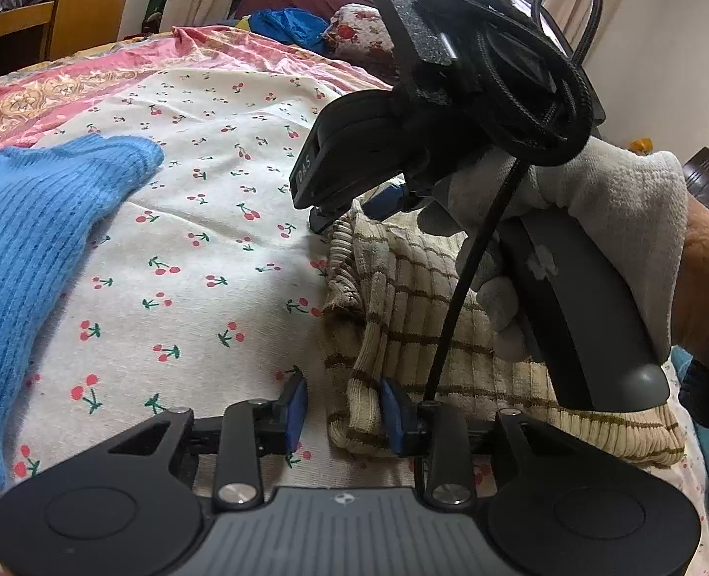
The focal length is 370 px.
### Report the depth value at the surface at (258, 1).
148.5 cm

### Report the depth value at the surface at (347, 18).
125.8 cm

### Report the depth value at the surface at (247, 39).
79.4 cm

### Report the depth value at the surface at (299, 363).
16.0 cm

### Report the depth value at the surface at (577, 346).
9.8 cm

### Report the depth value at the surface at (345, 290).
17.6 cm

